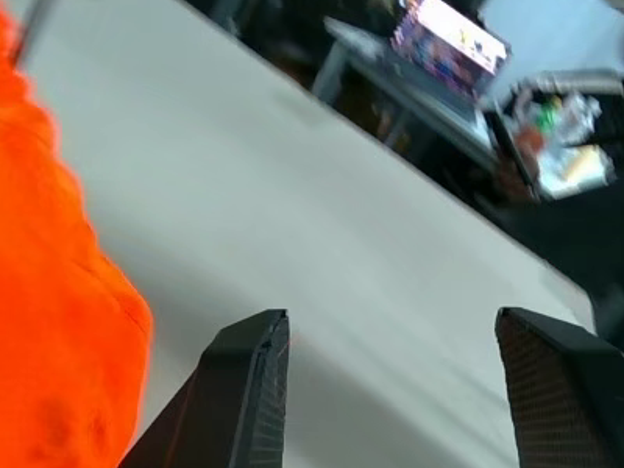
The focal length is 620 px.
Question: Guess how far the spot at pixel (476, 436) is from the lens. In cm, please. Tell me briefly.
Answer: Relative to the camera, the spot at pixel (476, 436) sits at a depth of 33.8 centimeters.

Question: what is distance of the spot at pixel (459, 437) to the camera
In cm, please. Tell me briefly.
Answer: Relative to the camera, the spot at pixel (459, 437) sits at a depth of 32.8 centimeters.

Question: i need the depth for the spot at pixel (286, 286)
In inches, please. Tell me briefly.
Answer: In camera coordinates, the spot at pixel (286, 286) has a depth of 14.3 inches.

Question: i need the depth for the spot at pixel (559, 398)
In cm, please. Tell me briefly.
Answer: The camera sees the spot at pixel (559, 398) at a depth of 7.4 centimeters.

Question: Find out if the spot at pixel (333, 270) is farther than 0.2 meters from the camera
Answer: yep

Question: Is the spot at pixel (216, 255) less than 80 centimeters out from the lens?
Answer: yep

